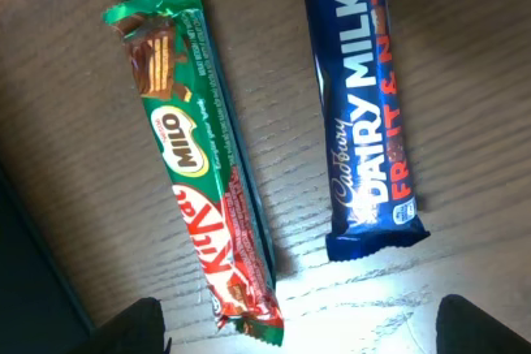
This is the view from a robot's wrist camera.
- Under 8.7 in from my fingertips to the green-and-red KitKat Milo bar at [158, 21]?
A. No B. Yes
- B.
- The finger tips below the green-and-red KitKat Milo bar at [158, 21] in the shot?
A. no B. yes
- B.
